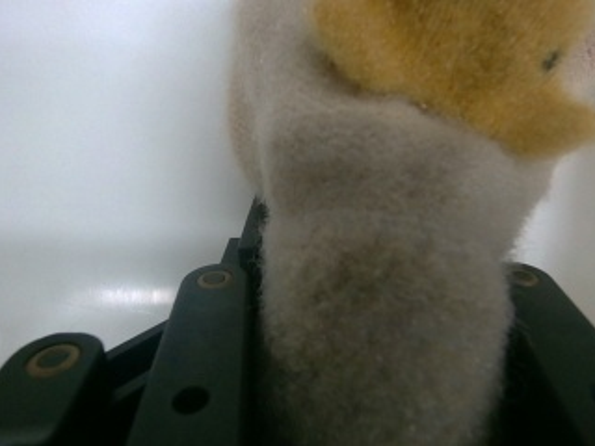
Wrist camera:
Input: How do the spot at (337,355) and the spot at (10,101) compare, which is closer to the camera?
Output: It looks like the spot at (337,355) is nearer.
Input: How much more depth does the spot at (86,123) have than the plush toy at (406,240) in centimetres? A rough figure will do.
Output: About 5 centimeters further away.
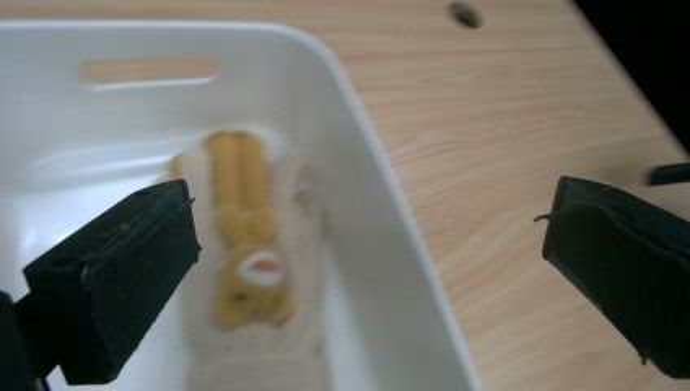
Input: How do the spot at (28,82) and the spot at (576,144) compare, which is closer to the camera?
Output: It looks like the spot at (28,82) is nearer.
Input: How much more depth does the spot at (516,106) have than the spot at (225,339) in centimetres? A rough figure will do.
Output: About 21 centimeters further away.
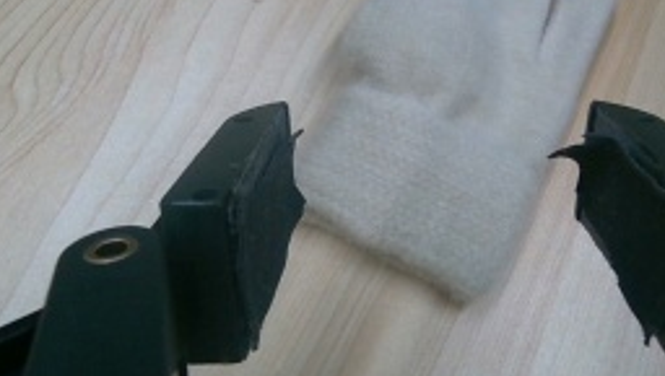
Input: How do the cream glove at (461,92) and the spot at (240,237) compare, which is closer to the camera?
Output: It looks like the spot at (240,237) is nearer.
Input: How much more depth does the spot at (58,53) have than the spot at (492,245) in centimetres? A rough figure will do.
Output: About 3 centimeters further away.
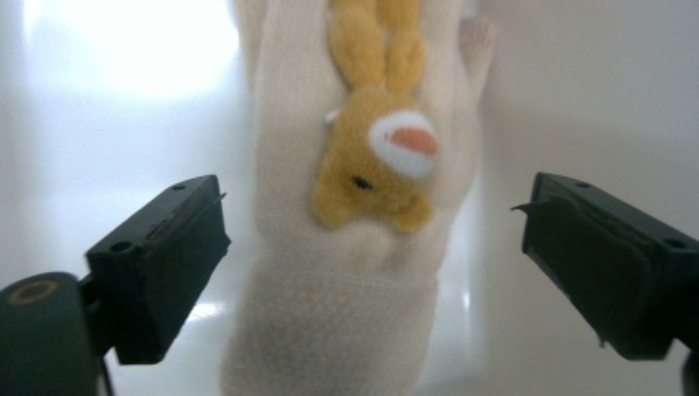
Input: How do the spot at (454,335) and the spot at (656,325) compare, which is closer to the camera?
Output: It looks like the spot at (656,325) is nearer.
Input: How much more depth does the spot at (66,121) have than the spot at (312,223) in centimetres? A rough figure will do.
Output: About 2 centimeters further away.
